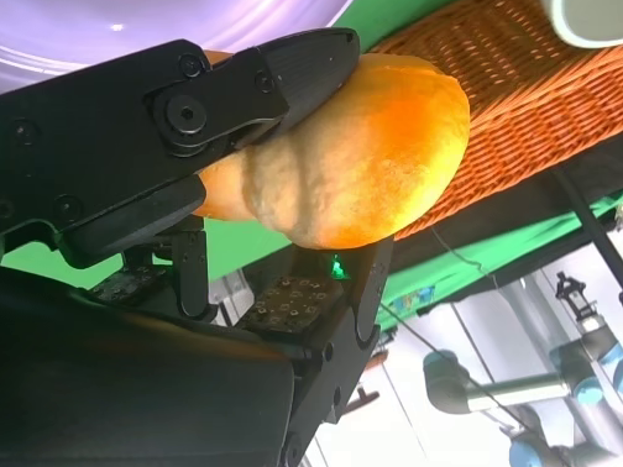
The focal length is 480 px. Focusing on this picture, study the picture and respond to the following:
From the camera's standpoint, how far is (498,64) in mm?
251

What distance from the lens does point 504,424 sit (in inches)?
59.87

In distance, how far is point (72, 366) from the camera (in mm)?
54

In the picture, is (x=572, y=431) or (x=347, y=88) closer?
(x=347, y=88)

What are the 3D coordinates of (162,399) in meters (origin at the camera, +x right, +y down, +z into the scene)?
(-0.019, 0.021, 0.061)

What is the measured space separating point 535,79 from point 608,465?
1.614 metres

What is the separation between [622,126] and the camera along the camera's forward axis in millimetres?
402

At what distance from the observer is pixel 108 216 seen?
7.3 centimetres

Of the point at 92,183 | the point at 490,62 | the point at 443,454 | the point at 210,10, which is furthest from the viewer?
the point at 443,454

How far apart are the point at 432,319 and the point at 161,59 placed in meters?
1.851

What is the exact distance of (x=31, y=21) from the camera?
0.552 ft

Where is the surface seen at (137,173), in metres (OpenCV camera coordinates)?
(-0.027, -0.009, 0.075)

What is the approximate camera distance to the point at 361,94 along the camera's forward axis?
102 mm

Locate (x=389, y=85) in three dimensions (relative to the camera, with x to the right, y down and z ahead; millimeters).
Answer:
(17, -32, 103)

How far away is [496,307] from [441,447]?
0.551 metres

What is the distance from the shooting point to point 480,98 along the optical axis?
240mm

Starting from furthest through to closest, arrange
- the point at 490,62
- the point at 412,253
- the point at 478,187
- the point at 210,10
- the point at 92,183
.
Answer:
1. the point at 412,253
2. the point at 478,187
3. the point at 490,62
4. the point at 210,10
5. the point at 92,183

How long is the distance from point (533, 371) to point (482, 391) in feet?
1.593

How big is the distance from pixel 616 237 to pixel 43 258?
6.327 feet

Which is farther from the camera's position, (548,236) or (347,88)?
(548,236)

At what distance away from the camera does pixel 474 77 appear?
0.824 feet

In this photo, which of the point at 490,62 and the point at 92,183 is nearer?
the point at 92,183

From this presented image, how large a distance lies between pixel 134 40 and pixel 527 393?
1391 mm
